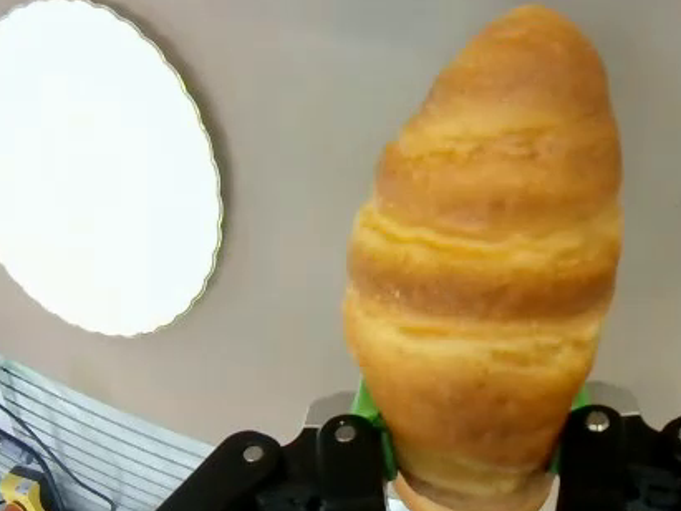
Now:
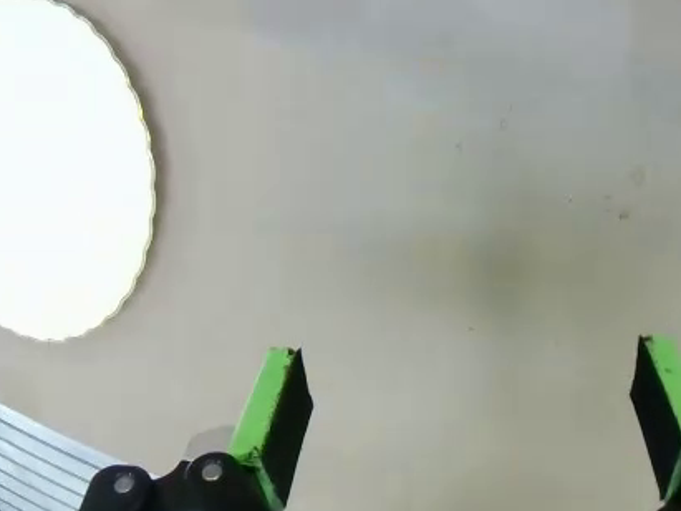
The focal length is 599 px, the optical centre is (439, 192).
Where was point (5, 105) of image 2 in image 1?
[52, 110]
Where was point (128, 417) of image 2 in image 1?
[200, 401]
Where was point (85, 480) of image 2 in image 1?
[151, 437]
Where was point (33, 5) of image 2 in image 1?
[72, 9]
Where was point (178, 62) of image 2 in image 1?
[233, 64]
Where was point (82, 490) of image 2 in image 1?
[148, 446]
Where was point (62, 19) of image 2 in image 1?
[104, 22]
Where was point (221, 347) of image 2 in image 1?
[292, 340]
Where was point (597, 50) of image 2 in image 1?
[676, 56]
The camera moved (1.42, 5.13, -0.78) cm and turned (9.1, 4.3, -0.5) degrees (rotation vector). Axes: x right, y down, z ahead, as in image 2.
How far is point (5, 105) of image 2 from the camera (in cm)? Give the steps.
In image 1: (52, 110)
Lens distortion: too large to triangulate
Depth by eye ≈ 30.6 cm
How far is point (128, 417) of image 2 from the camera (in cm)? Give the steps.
In image 1: (200, 401)
Lens distortion: too large to triangulate
Depth by eye ≈ 34.9 cm
